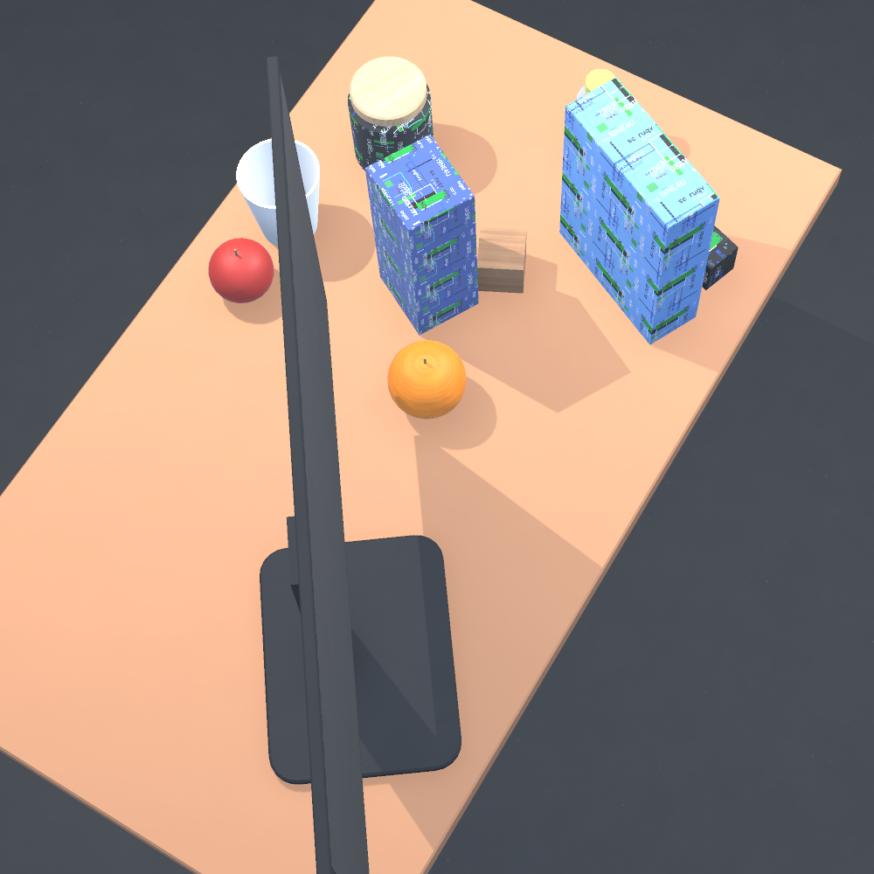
distance from the box at 424,233 to the monitor at 378,585 is roughly 1 ft
The camera is separated from the monitor at 378,585 by 5 ft.
Relative to the camera, the jar at 388,107 sits at a depth of 5 ft.
Looking through the camera, point 1,705 is about 5 ft away.
In camera coordinates, the box at 424,233 has a depth of 5 ft.
Going straight from point 616,195 to point 300,429 covers 2 ft.
